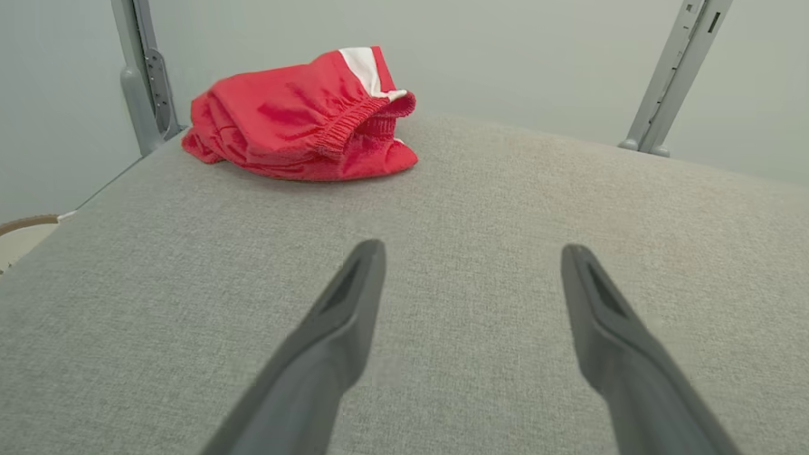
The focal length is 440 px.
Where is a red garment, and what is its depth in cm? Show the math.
Location: (296, 120)
Endpoints: (190, 129), (414, 107)
Size in pixels = sqrt((414 - 190)^2 + (129 - 107)^2) = 225 px
Actual size ≈ 19.0 cm
Distance from the camera = focal length * actual size / size in pixels = 440 * 19.0 / 225 = 37.2 cm
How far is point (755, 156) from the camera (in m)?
0.897
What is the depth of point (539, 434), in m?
0.234
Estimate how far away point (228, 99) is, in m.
0.352
